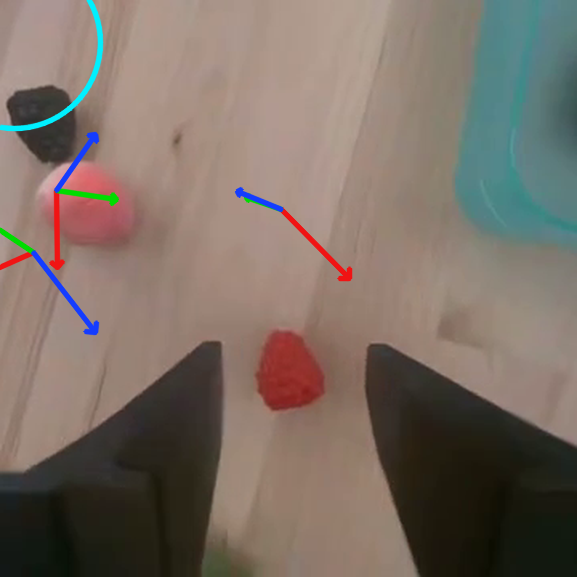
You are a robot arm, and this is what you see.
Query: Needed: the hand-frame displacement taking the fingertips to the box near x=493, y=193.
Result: 76 millimeters to the right, then 21 millimeters up, then 90 millimeters forward.
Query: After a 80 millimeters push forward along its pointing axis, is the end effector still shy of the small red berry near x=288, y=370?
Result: No.
